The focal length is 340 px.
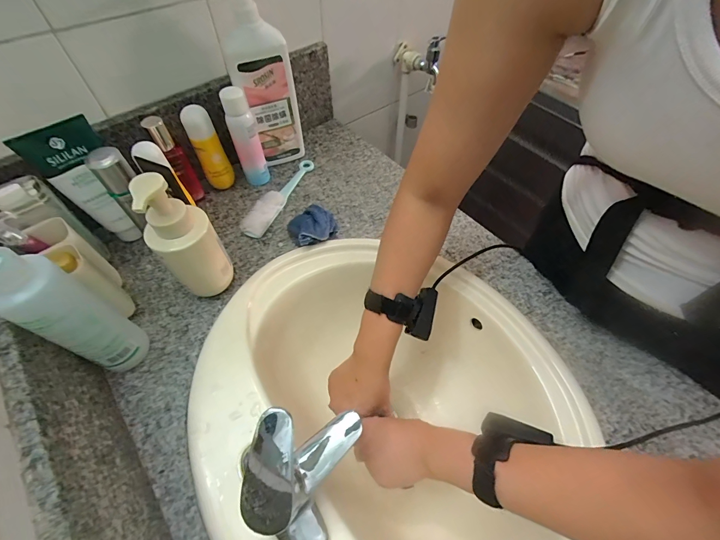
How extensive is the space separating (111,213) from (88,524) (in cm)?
40.8

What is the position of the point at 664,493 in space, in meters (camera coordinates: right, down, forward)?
(0.202, 0.149, 0.224)

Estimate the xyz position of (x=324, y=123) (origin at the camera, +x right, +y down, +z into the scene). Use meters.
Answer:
(-0.076, -0.317, 0.728)

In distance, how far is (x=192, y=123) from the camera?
20.42 inches

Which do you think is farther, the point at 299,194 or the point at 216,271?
the point at 299,194

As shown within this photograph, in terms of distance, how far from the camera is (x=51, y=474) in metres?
0.258

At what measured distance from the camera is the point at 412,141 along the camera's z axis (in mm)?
929

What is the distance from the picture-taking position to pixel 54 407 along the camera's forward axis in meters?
0.310

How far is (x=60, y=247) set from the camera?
1.299 feet

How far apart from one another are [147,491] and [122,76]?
0.588 m

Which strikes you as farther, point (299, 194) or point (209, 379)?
point (299, 194)

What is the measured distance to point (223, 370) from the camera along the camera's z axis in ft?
1.432

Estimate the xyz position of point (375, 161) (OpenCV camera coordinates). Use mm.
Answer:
(31, -217, 673)

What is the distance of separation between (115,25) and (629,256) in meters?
0.686

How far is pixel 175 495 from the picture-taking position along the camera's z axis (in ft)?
1.221

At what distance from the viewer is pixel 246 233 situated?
567 mm

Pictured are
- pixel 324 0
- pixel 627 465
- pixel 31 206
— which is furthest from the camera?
pixel 324 0

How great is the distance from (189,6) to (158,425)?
0.568 m

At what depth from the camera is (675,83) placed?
0.196 meters

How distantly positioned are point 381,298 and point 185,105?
0.432m

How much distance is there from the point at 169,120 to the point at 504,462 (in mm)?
643

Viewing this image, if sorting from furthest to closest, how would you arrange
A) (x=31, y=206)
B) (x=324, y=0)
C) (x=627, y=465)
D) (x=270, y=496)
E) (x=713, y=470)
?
(x=324, y=0) → (x=31, y=206) → (x=270, y=496) → (x=627, y=465) → (x=713, y=470)
